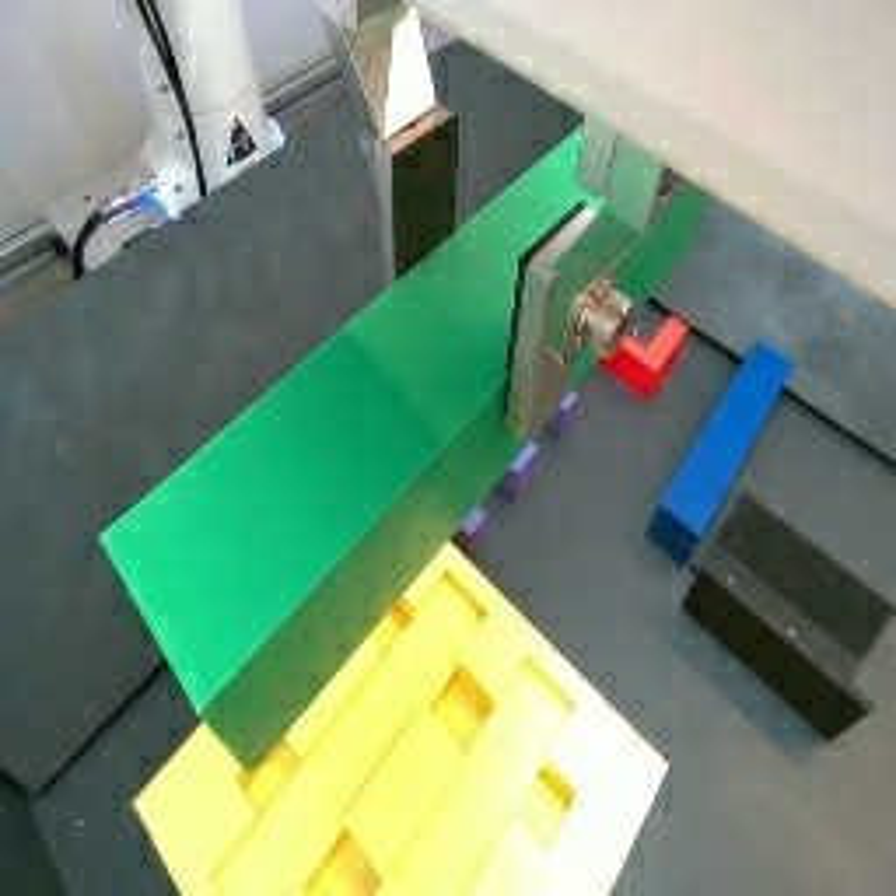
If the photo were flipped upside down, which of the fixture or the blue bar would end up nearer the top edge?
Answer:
The fixture.
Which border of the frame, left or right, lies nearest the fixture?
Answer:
Right.
